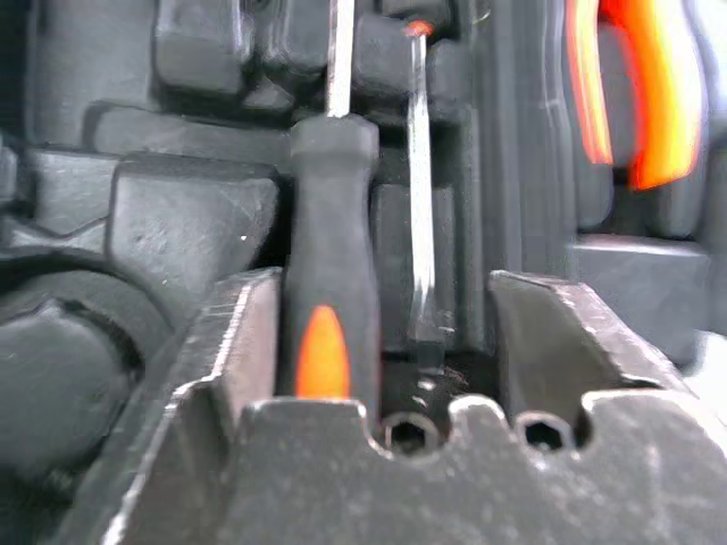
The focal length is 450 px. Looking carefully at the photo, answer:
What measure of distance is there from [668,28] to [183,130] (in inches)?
5.69

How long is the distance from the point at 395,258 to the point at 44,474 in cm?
8.6

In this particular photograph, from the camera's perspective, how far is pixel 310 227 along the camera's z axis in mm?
89

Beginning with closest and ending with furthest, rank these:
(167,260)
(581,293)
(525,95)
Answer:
(581,293)
(167,260)
(525,95)

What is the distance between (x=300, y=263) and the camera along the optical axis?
87 mm

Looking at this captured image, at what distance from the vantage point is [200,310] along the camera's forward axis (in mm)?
70

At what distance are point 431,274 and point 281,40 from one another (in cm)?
6.8

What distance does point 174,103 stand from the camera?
0.110 meters

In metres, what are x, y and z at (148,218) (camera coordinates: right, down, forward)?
(-0.044, -0.011, 0.095)

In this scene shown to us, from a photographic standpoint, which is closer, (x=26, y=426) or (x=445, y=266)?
(x=26, y=426)

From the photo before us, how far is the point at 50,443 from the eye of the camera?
0.082m

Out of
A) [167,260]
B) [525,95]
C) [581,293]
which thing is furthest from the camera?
[525,95]

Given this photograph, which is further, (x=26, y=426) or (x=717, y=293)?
(x=717, y=293)

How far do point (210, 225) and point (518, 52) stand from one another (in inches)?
3.79

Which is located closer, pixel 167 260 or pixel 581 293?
pixel 581 293

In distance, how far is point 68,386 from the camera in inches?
3.33

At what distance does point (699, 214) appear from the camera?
0.141m

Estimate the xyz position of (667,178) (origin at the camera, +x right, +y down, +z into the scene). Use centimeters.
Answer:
(9.7, -2.8, 13.8)

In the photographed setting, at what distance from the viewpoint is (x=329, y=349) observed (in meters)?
0.082

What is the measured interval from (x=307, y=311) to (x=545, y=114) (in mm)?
87

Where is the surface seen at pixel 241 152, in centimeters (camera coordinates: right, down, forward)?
(-3.0, -3.1, 11.8)

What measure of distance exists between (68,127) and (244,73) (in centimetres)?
4.4

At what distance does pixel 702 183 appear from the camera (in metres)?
0.140
